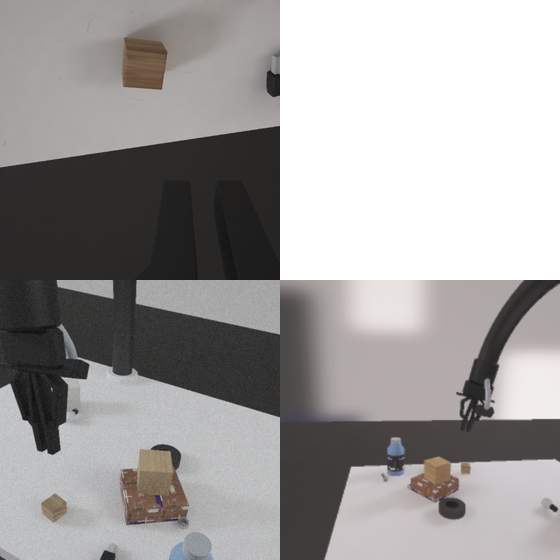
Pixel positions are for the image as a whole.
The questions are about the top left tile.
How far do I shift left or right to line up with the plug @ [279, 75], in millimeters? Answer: From here, 76 mm to the right.
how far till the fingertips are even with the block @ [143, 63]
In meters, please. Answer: That'd be 0.105 m.
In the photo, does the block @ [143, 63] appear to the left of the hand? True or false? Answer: true
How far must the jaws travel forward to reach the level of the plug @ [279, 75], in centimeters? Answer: Approx. 14.4 cm.
